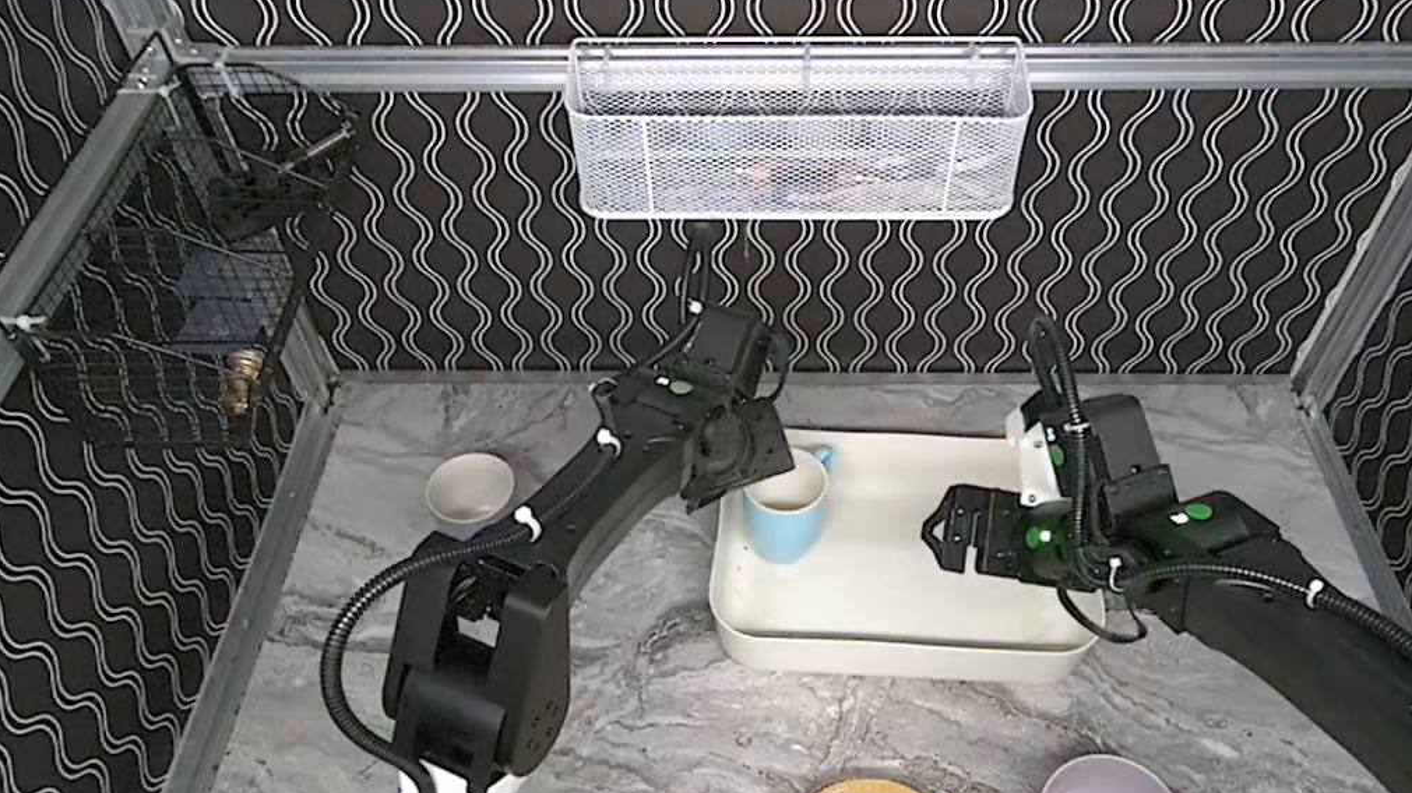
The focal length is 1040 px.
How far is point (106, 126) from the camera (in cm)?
86.1
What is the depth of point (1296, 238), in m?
1.113
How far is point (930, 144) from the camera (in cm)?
96.3
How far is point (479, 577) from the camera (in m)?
0.605
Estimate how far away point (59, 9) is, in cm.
82.1
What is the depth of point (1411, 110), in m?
0.998
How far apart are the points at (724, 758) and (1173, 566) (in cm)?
47.5
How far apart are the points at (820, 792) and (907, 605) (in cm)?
22.5
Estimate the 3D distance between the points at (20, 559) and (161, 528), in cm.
19.6
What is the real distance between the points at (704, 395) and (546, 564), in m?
0.203
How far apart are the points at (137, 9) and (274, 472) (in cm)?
49.5
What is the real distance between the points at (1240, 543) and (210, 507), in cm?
93.5
